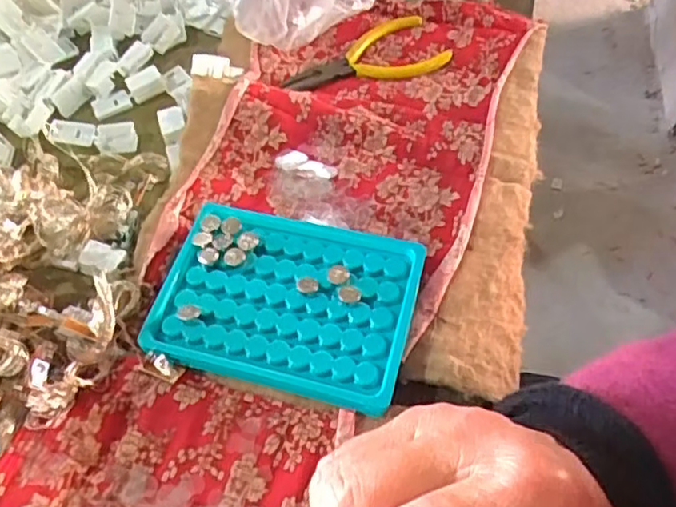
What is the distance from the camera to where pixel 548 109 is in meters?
1.370

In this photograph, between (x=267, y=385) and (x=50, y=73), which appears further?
(x=50, y=73)

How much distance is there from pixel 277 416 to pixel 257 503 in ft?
0.138

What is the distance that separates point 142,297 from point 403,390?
0.153 metres

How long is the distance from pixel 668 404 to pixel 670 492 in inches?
1.40

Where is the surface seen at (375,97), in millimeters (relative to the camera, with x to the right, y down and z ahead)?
(26, -109, 447)

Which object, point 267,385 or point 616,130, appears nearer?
point 267,385

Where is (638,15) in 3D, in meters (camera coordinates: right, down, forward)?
(0.728, -0.577, 1.546)

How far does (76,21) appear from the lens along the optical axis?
1.625 feet

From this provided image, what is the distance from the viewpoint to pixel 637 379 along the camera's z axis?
0.268 m

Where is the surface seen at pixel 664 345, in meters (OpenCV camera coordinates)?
(0.149, 0.042, 0.291)

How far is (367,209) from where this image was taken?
395 mm

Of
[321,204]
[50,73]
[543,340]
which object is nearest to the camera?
[321,204]

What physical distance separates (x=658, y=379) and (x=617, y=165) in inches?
46.23

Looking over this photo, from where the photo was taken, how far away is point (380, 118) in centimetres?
43.1

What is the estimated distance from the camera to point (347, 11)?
1.577 feet

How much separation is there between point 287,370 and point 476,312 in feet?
0.355

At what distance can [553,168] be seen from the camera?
1301 millimetres

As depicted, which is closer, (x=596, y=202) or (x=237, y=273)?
(x=237, y=273)

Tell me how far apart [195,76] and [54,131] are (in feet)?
0.350

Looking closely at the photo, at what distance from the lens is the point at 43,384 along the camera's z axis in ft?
1.009

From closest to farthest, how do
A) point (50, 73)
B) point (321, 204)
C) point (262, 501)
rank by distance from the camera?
point (262, 501), point (321, 204), point (50, 73)

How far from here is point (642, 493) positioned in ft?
0.758
